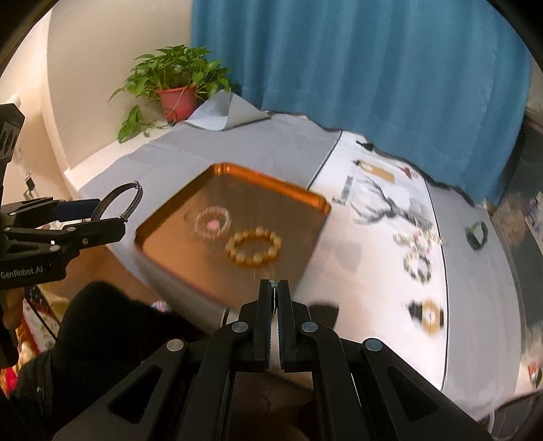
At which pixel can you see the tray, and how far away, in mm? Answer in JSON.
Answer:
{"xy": [271, 183], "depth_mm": 396}

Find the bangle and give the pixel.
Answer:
(132, 189)

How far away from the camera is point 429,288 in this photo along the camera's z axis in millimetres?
264

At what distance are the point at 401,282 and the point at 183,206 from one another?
1.264 feet

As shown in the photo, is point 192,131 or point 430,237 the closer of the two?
point 430,237

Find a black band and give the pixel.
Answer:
(477,233)

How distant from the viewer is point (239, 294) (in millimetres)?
245

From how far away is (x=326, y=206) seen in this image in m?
0.36

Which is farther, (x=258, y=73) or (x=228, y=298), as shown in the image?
(x=258, y=73)

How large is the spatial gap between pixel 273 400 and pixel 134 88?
110.9 cm

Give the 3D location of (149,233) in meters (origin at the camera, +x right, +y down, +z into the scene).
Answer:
(-0.199, 0.007, 0.296)

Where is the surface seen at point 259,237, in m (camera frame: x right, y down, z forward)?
(-0.019, 0.012, 0.308)

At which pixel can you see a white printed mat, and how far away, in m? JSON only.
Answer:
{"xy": [373, 271], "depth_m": 0.283}

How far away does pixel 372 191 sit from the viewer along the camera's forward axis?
0.43 meters

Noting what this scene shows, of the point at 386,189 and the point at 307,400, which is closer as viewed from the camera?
the point at 386,189

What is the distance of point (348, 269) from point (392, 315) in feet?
0.32

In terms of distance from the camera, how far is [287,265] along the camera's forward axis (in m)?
0.28

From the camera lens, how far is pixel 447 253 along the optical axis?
0.32 meters

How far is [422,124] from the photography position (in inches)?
17.40

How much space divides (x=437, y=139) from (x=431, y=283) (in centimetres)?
44.9

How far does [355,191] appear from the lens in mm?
423
